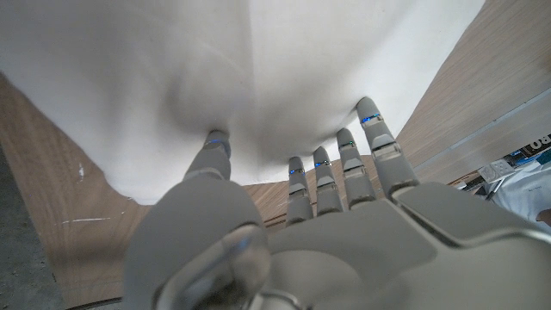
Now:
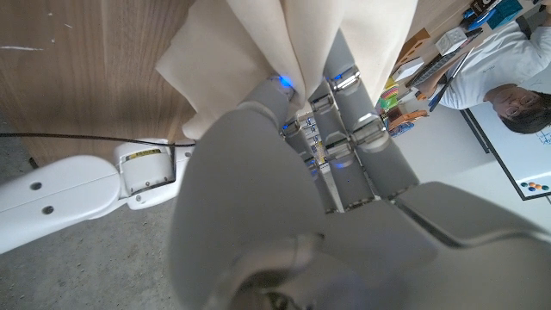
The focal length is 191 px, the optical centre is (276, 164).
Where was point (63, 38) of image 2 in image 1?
[133, 209]
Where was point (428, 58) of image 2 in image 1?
[469, 180]
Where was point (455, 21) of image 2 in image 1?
[500, 156]
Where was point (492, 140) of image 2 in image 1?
out of view
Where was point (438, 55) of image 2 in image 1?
[480, 177]
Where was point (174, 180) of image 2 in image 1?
out of view
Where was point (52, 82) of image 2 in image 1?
[106, 235]
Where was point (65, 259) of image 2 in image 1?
out of view
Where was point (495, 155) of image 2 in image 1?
out of view
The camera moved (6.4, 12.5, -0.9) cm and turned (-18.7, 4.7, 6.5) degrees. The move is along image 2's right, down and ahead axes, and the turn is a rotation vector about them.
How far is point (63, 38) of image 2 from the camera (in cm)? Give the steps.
In image 1: (133, 209)
Lens distortion: small, but non-square pixels can throw off triangulation
Depth ≈ 21.1 cm
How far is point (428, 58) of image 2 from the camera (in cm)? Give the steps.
In image 1: (469, 180)
Lens distortion: small, but non-square pixels can throw off triangulation
Depth ≈ 81.6 cm
